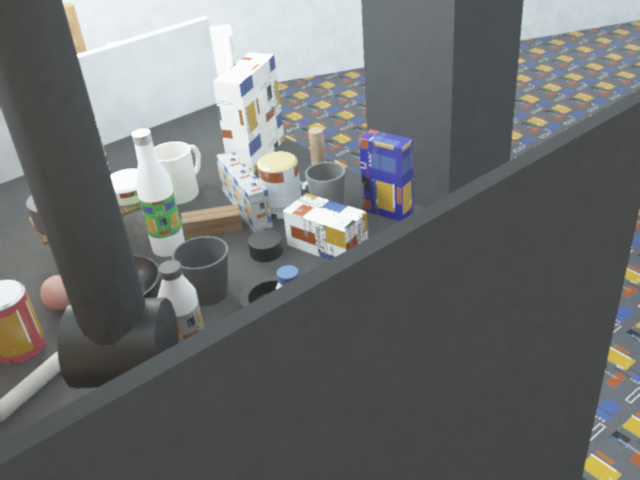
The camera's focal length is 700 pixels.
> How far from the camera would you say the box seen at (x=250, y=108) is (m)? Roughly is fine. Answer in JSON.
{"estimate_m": 1.4}
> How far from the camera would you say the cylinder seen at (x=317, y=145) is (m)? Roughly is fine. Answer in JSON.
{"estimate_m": 1.4}
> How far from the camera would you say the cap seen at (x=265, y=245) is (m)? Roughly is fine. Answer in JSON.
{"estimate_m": 1.2}
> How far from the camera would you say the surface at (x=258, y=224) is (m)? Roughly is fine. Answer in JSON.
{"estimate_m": 1.3}
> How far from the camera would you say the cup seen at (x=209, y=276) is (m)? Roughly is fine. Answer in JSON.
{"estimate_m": 1.1}
